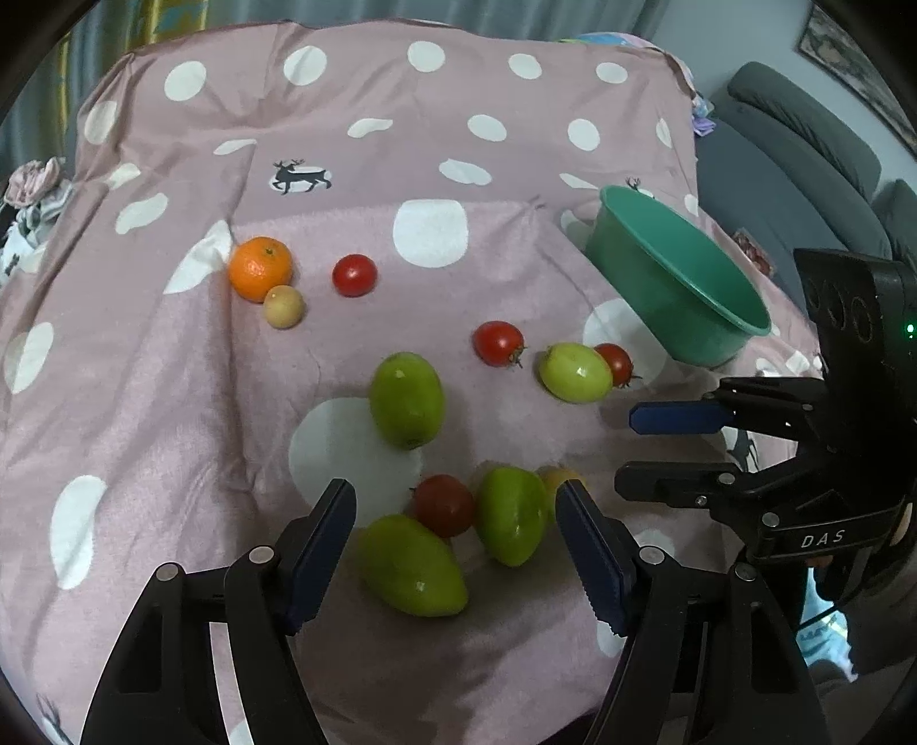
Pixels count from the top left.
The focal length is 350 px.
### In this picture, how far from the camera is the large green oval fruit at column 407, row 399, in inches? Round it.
6

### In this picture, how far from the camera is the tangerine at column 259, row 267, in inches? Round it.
7

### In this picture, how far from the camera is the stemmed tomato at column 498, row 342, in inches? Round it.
8

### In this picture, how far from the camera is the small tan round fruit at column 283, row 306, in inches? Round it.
7

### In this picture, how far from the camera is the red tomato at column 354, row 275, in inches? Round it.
8

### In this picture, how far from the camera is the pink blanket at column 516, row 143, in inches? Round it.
19

